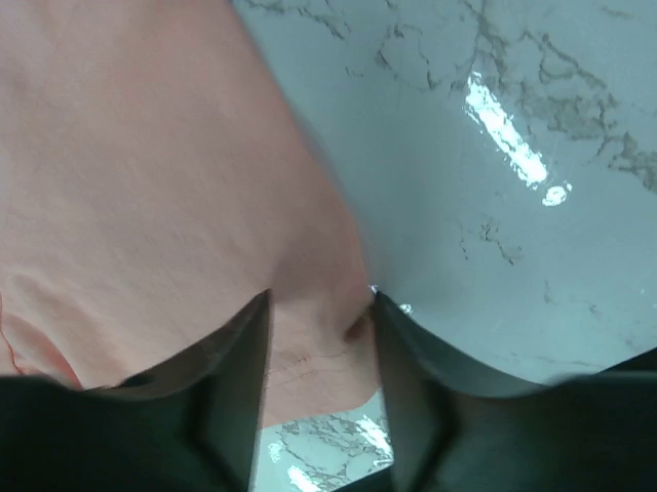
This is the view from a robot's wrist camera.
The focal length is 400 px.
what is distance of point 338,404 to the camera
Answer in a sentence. That's 17.6 centimeters.
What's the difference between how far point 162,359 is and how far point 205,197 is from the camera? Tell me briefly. Something like 3.9 centimeters.
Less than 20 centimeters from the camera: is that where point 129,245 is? Yes
